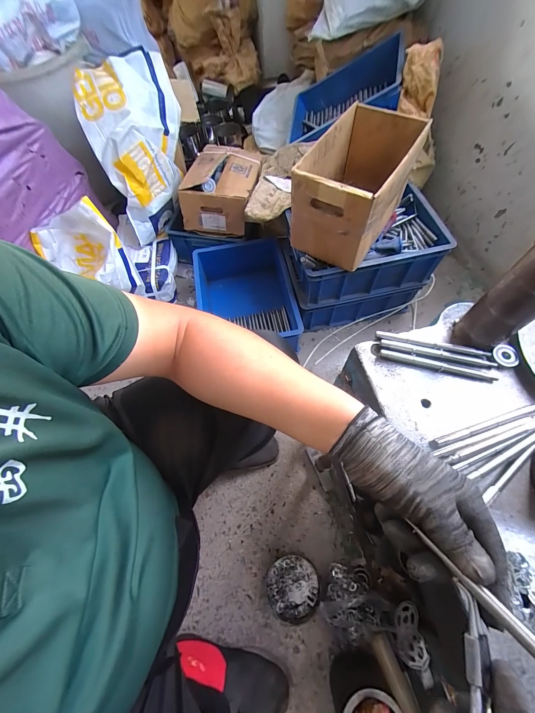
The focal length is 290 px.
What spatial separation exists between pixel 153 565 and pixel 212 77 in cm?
188.9

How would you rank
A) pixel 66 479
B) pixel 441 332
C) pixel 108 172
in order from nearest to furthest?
pixel 66 479, pixel 441 332, pixel 108 172

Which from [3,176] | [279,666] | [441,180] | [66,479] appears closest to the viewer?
[66,479]

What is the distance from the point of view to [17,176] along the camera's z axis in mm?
727

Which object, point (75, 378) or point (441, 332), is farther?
point (441, 332)

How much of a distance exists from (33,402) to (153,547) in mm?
206

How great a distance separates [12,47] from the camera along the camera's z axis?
2.931 feet

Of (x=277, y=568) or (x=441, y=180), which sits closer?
(x=277, y=568)

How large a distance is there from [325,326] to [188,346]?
69.9 cm

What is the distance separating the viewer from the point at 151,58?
0.87 metres

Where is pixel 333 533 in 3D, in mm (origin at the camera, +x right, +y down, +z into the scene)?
(164, 444, 714)

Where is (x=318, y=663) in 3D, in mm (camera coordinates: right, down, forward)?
(109, 662, 615)

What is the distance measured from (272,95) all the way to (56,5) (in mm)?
772

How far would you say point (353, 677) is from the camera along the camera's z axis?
0.59 m

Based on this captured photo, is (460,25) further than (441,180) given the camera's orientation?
No

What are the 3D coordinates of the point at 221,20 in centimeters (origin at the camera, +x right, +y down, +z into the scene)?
(-19.5, -141.4, 119.9)

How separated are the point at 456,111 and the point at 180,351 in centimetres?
133.2

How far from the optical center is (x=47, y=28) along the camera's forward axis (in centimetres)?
92.3

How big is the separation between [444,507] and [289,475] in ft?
1.95

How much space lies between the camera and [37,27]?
35.80 inches

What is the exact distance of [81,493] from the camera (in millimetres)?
251

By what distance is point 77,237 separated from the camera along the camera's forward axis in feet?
2.72

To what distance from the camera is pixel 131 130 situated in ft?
2.73
